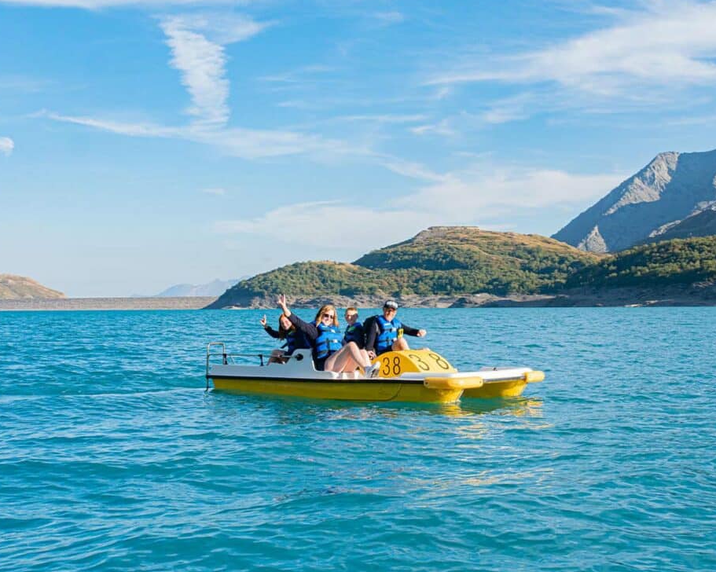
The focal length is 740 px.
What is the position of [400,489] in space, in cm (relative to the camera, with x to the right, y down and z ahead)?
(59, 282, 1020)

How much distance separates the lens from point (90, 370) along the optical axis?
2892cm

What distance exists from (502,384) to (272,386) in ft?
20.1

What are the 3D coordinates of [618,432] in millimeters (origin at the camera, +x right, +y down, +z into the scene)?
(4968, 2793, 14008)

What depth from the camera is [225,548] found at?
26.3 feet

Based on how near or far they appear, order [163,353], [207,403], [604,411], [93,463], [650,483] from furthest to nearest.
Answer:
[163,353] → [207,403] → [604,411] → [93,463] → [650,483]

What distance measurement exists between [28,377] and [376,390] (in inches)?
587

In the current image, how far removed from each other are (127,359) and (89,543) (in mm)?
27194

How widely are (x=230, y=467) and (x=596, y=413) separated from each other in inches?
337

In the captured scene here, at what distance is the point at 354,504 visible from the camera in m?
9.59

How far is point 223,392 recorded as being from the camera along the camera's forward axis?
21408mm

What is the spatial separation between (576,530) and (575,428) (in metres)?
6.55

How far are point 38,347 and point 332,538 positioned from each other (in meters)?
40.2

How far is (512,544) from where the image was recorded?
26.1 feet

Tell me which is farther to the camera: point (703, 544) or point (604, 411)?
point (604, 411)

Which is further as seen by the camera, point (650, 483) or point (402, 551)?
point (650, 483)

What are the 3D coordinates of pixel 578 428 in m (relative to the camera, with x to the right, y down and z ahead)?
(4.35, 2.82, 14.54)

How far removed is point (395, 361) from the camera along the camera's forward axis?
17.9 m

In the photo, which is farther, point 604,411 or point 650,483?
point 604,411

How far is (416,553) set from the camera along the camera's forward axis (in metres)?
7.81

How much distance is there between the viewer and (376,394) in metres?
18.0

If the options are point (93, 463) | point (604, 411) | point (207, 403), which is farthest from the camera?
point (207, 403)

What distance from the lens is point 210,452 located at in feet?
43.3
